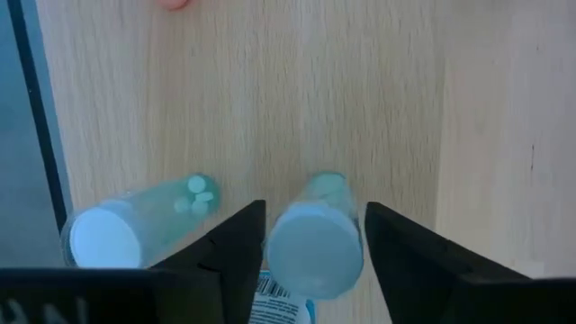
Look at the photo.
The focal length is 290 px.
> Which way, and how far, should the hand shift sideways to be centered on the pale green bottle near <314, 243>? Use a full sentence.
Compared with the fingertips, the pale green bottle near <314, 243> sits off to the side by 0.4 centimeters to the left.
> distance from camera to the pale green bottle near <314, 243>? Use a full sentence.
Along the camera's viewing axis, the pale green bottle near <314, 243> is 7.7 centimeters out.
